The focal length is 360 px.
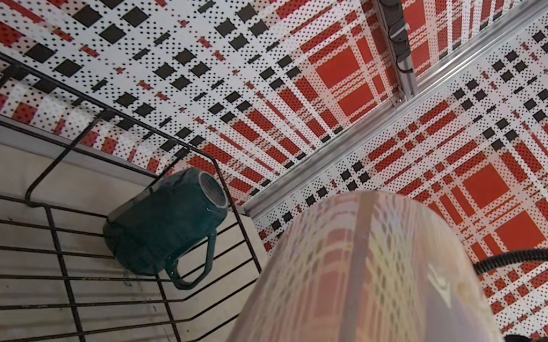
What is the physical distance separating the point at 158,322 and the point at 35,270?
0.420 ft

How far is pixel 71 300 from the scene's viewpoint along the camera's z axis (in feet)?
1.268

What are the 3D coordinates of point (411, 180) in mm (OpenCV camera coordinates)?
(307, 19, 756)

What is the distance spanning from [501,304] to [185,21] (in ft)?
2.261

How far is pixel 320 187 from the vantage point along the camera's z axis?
33.73 inches

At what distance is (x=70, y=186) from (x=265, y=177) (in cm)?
42.1

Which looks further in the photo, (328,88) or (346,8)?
(328,88)

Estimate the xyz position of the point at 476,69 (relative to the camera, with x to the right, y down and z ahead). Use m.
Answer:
(0.453, -0.216, 0.746)

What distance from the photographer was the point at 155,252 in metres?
0.438

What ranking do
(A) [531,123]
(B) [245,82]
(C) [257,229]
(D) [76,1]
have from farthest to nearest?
(C) [257,229] > (A) [531,123] > (B) [245,82] > (D) [76,1]

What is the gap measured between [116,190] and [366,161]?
1.641 ft

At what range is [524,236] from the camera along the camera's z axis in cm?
61.9

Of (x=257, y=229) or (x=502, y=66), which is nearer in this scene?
(x=502, y=66)

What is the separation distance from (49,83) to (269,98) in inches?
11.61

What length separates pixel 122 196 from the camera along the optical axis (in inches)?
21.56

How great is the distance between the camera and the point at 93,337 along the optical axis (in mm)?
387

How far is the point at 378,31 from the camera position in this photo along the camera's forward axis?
612 mm

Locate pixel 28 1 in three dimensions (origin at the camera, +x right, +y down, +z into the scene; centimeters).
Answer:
(-22.8, -15.1, 43.2)

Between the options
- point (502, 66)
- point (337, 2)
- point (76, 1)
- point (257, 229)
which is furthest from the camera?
point (257, 229)

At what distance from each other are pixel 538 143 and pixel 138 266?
28.78 inches

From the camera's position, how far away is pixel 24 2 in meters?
0.432

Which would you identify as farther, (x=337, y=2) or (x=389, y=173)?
(x=389, y=173)

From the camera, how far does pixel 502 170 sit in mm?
669
